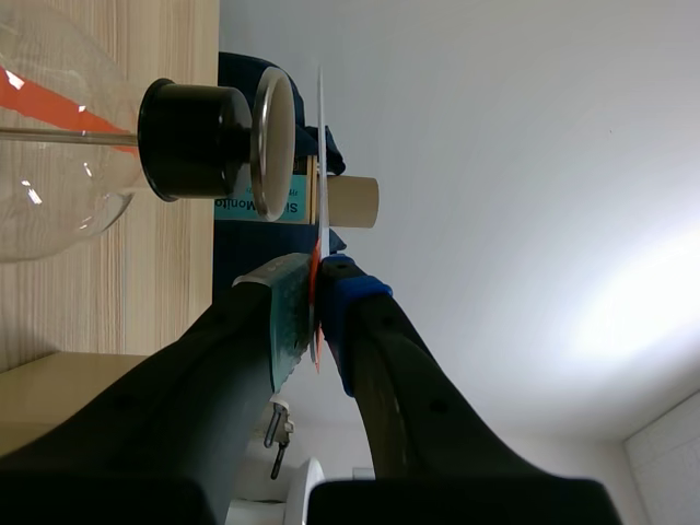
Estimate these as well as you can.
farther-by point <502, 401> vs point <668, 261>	73.7 centimeters
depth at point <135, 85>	32.8 centimeters
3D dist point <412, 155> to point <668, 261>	87.7 centimeters
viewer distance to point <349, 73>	92.9 centimeters
